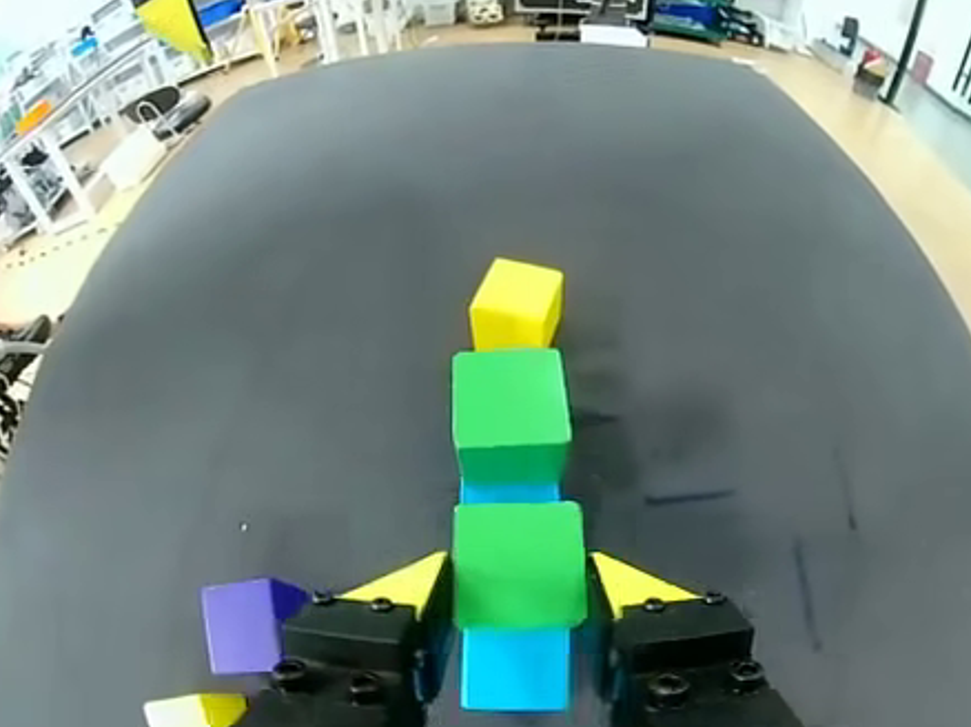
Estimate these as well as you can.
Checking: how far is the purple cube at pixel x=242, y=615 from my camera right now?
113 millimeters.
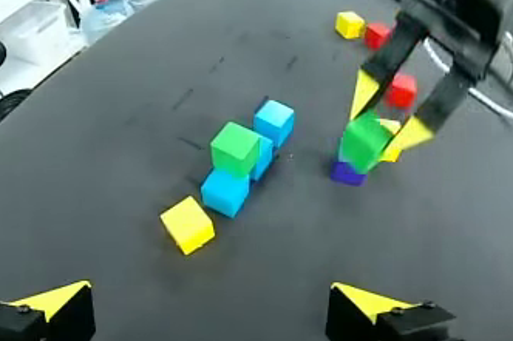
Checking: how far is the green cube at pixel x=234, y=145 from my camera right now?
252 millimeters.
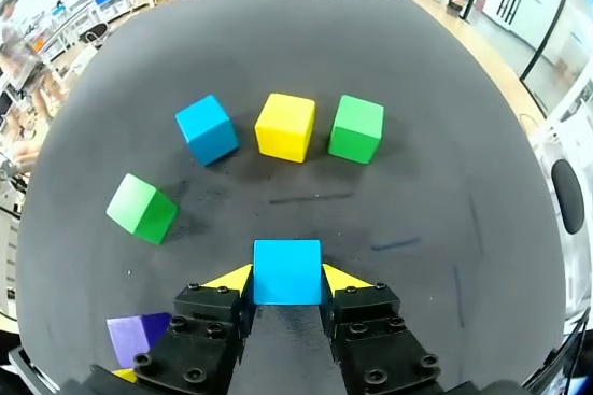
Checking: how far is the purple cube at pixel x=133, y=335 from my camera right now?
74 millimeters.
